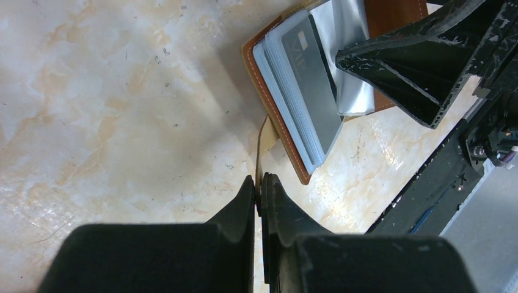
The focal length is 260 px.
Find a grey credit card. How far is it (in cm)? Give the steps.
Pixel: (305, 52)
Endpoints: (295, 25), (335, 136)
Size in pixels = √((335 - 295)² + (136 - 25)²) = 118 px
Actual size ≈ 8.0 cm
Distance from the camera = focal length · actual size / size in pixels = 260 · 8.0 / 118 = 17.6 cm
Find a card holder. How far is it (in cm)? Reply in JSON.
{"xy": [391, 14], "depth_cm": 18.1}
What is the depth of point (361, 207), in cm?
28.1
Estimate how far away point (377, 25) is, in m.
0.186
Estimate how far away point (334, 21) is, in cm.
18.1
